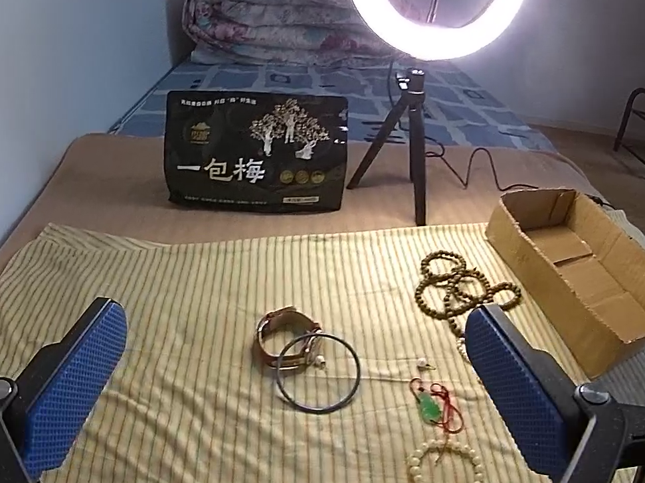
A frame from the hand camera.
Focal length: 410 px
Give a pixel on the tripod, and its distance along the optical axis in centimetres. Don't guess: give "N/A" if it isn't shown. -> (417,150), 52cm
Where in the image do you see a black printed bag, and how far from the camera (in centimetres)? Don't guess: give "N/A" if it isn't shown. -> (255,158), 52cm
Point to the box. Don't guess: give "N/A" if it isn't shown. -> (584,274)
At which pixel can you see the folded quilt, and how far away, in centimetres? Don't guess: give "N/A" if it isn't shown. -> (272,15), 118cm
